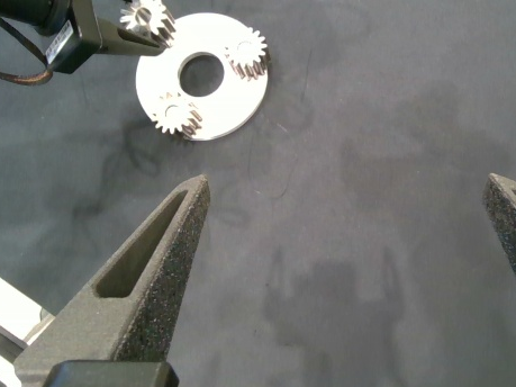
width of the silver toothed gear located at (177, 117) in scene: 1.8 in.
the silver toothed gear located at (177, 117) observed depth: 13.8 in.
